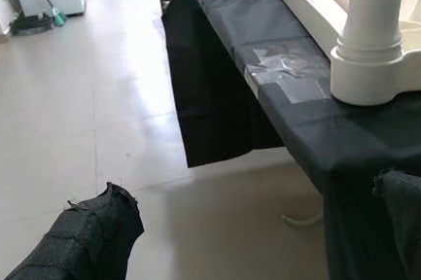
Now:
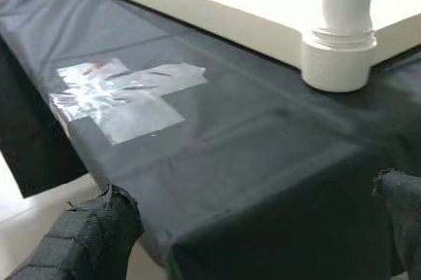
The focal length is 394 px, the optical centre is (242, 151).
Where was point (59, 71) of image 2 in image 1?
[254, 50]
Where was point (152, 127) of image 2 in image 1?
[324, 96]
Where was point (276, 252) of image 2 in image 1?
out of view
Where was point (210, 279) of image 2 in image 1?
[357, 213]
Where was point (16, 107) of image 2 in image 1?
[198, 87]
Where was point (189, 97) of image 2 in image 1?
hidden
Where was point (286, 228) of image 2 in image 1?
out of view
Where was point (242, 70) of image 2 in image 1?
hidden
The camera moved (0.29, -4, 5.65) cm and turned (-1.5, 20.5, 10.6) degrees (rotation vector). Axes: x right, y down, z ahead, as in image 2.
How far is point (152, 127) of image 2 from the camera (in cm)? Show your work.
Same point in image 1: (324, 96)
Lens distortion: small
Corrected for the turn = (324, 96) rotated by (1.5, -20.5, -10.6) degrees = (170, 85)
Disparity in y = 85 - 127 = -42 px
Pixels from centre = 85 - 151 = -66 px
Depth = (focal length × move down - pixels from centre × move ahead) / disparity = (394 × (-4) - (-66) × 5.65) / (-42) = (-1576 - (-372.9)) / (-42) = -1203.1 / (-42) = 28.6 cm
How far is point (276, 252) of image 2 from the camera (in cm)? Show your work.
Same point in image 1: out of view, so can't triangulate
Depth by eye ≈ 22.9 cm
